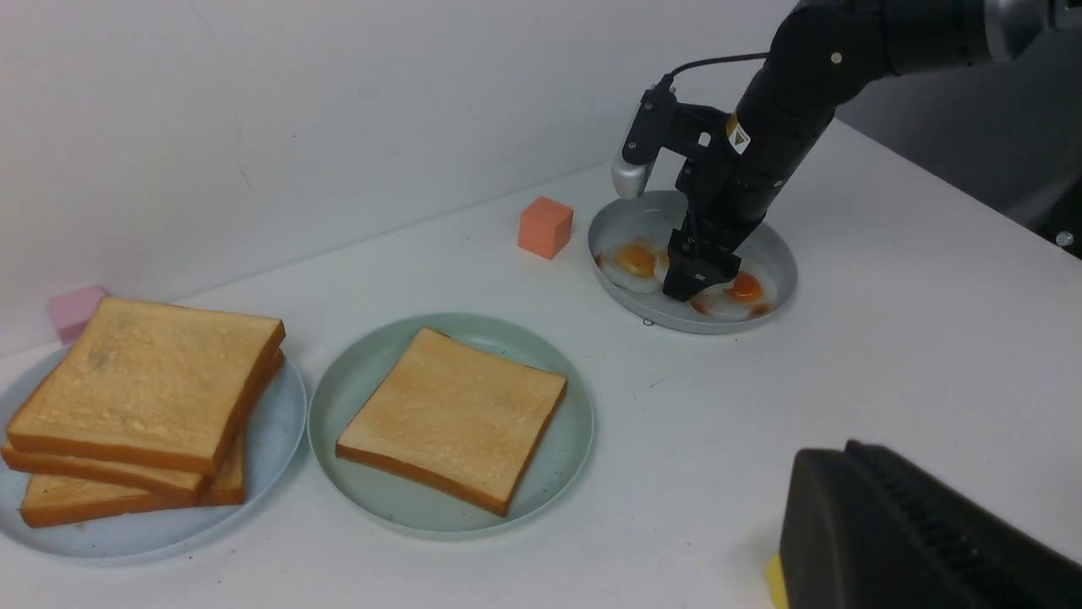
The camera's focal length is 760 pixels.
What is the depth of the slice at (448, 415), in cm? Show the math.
Actual size ≈ 11.4 cm
Edge pixels: (377, 389), (535, 447)
Apparent size = sqrt((535 - 377)^2 + (447 - 389)^2) = 168 px
Distance from the camera = focal length * actual size / apparent size = 760 * 11.4 / 168 = 51.6 cm
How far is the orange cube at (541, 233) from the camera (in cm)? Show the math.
Actual size ≈ 4.9 cm
Edge pixels: (534, 253), (555, 201)
Apparent size = sqrt((555 - 534)^2 + (253 - 201)^2) = 56 px
Distance from the camera = focal length * actual size / apparent size = 760 * 4.9 / 56 = 66.5 cm
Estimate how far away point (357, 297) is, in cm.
61.3
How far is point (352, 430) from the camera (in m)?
0.487
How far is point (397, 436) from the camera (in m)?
0.488
